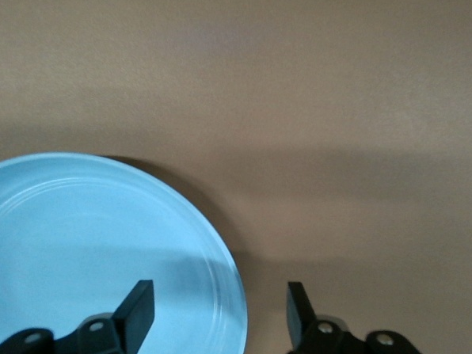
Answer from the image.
**Question:** Where does the blue plate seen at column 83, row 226 sit laterally compared with the fingertips in inches?
**Answer:** Left 3.4 inches.

**Question:** Up or down, in the image from the gripper's camera, to point the fingers at the blue plate?
**Answer:** Up.

**Question:** What distance along the pointing axis separates the jaws from the blue plate in inches?
**Answer:** 1.2 inches.

